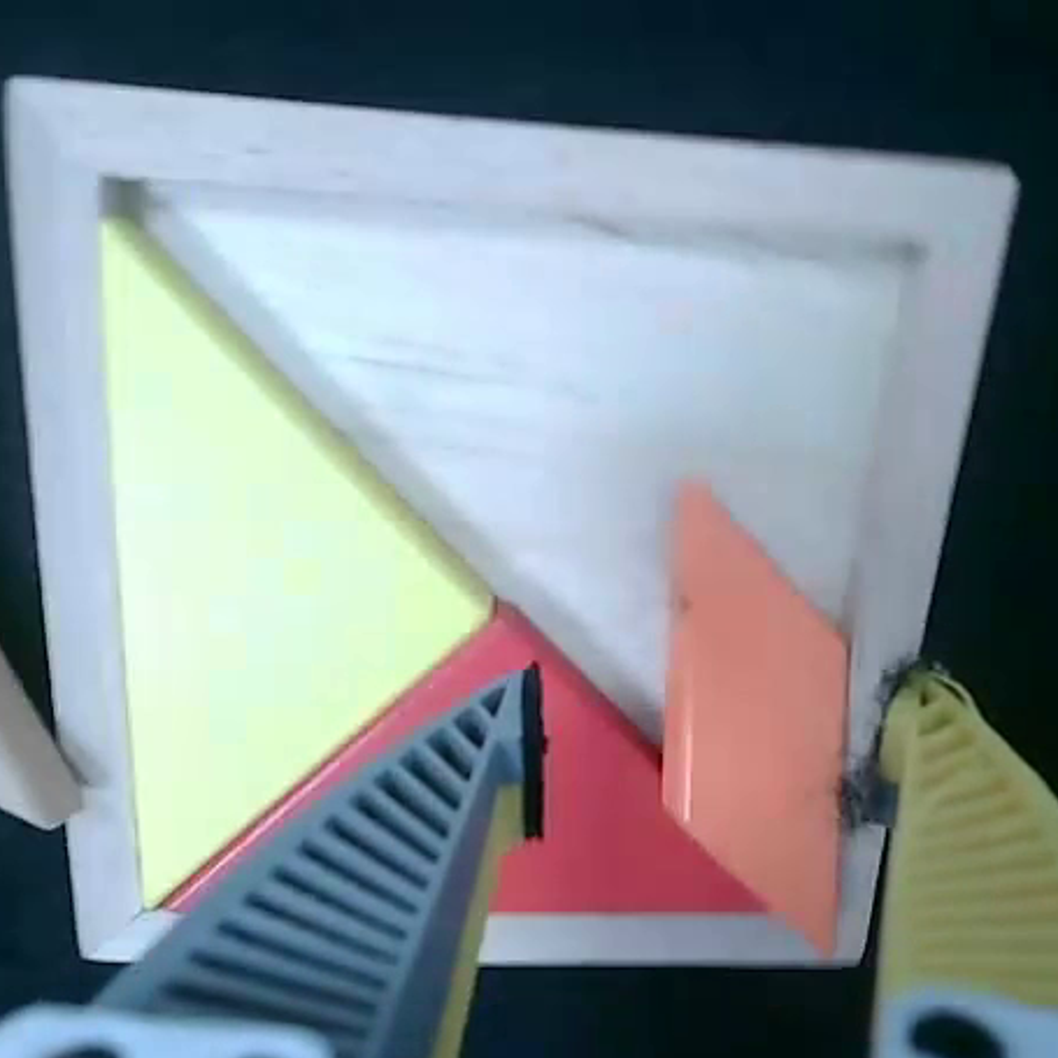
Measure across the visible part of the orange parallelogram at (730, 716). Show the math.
Actual size ≈ 2.6 cm
Opposite edges: (666, 714), (847, 722)
Apparent size = √((847 - 666)² + (722 - 714)²) = 181 px
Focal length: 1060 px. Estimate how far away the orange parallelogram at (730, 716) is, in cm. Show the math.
Depth = focal length × actual size / apparent size = 1060 × 2.6 / 181 = 15.2 cm
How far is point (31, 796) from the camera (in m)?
0.14
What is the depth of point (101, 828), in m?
0.15
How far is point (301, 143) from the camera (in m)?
0.12
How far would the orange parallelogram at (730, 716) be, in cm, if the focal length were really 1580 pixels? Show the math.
Depth = focal length × actual size / apparent size = 1580 × 2.6 / 181 = 22.7 cm
